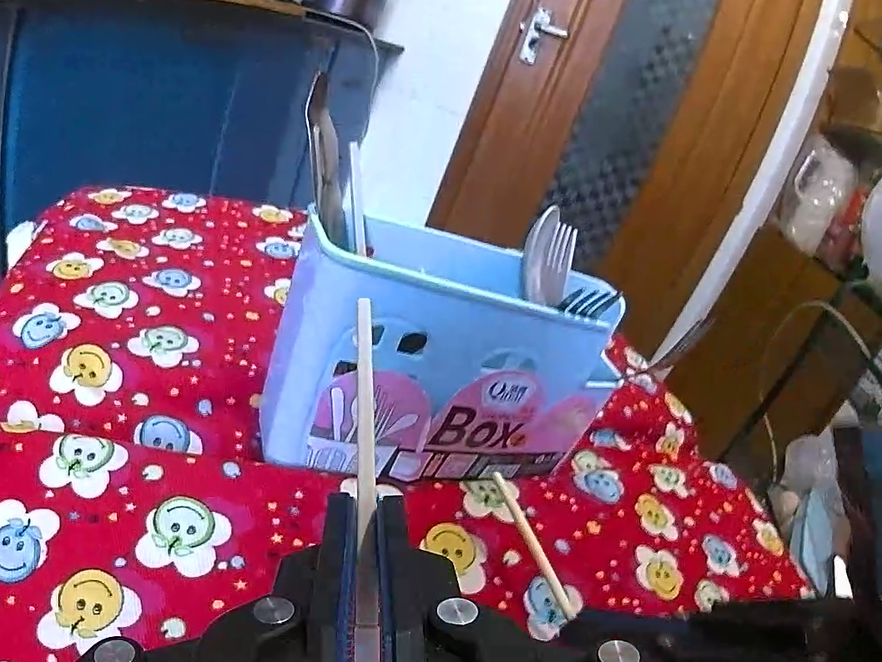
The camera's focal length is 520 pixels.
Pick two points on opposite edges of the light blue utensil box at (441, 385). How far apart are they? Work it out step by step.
Physical size ≈ 12.6 cm
Edge pixels: (422, 477), (472, 240)
Apparent size = √((472 − 422)² + (477 − 240)²) = 242 px
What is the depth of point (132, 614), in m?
0.162
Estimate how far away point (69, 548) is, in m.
0.172
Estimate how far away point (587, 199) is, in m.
1.381
